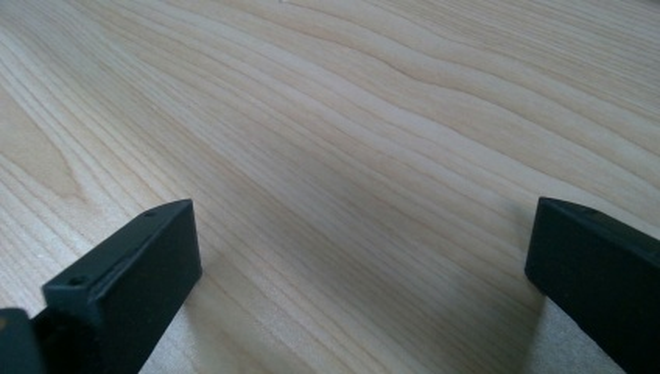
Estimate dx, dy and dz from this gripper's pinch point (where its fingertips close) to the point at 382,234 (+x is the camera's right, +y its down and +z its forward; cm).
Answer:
(1.1, 1.1, 1.2)

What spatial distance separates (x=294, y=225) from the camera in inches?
4.98

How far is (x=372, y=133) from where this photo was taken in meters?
0.145

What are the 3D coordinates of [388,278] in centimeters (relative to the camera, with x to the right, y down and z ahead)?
(2.0, 3.2, 11.7)

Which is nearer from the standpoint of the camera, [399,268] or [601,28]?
[399,268]

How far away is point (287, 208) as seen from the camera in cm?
13.0

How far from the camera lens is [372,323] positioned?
0.111 m

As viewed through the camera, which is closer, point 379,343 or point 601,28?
point 379,343

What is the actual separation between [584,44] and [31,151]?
26.6 centimetres

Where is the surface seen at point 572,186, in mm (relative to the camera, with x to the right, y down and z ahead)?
(98, 0, 135)

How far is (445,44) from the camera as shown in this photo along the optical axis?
6.74 inches

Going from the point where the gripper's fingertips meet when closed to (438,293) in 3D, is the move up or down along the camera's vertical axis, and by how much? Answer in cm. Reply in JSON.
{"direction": "down", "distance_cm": 3.0}

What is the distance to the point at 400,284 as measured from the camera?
116 millimetres

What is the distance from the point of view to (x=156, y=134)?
0.478 feet

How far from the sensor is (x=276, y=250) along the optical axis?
122mm

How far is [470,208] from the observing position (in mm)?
129

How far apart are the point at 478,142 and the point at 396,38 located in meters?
0.072

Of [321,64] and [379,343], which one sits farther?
[321,64]

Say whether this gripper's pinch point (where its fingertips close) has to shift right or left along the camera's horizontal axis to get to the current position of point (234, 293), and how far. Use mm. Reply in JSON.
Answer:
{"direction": "left", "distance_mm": 41}

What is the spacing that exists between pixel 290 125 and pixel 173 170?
52mm

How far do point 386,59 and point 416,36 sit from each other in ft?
0.080

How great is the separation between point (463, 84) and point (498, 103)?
1.8cm

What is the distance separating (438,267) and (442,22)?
0.439 ft

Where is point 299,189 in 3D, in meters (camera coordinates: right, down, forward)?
(-0.012, 0.001, 0.133)

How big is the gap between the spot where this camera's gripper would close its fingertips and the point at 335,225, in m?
0.017
